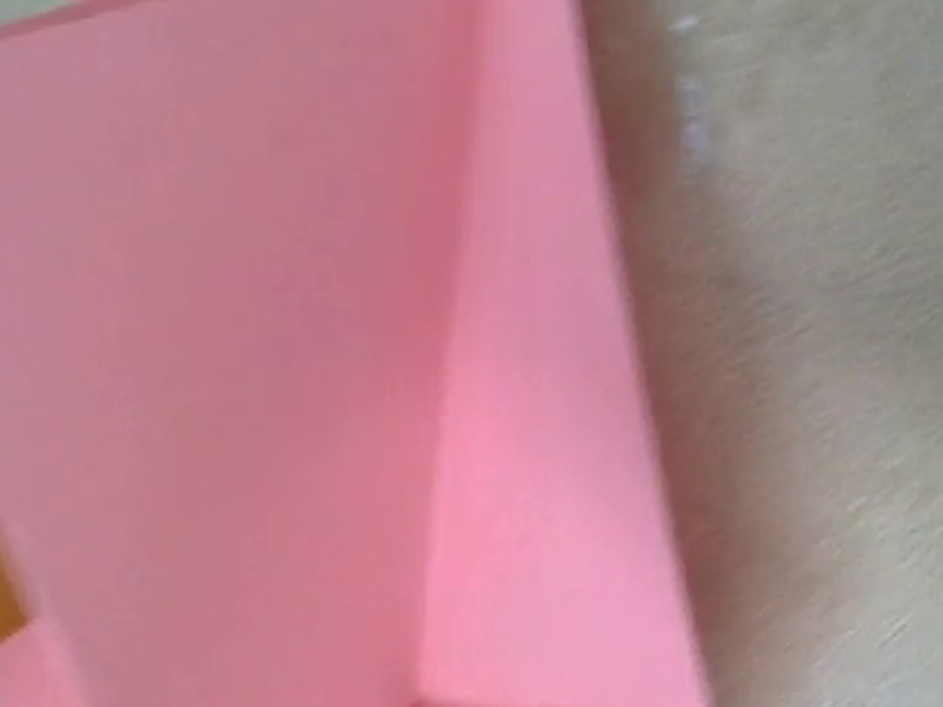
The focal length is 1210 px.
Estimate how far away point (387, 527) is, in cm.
16.0
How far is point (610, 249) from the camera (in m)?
0.145
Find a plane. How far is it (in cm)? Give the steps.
Position in the image: (267, 430)
Opposite edges: (18, 579), (655, 455)
Span in the image = √((655 - 18)² + (579 - 455)²) = 649 px
Real span ≈ 7.3 cm
Depth = focal length · real span / span in the image = 1210 · 7.3 / 649 = 13.6 cm
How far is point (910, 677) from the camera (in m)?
0.130
